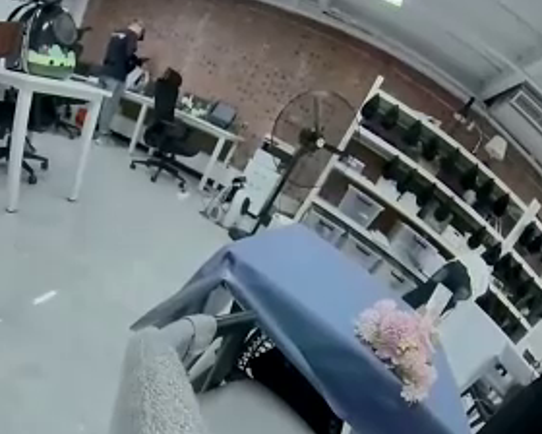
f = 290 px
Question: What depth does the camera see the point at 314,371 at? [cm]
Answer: ~47.1 centimetres.

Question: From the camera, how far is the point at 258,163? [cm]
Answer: ~357.7 centimetres.

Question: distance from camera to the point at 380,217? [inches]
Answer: ~135.4 inches.

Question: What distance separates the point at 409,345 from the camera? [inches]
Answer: ~18.3 inches.

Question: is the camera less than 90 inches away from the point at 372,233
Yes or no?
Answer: No.

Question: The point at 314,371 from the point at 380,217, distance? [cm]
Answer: ~318.4 centimetres.

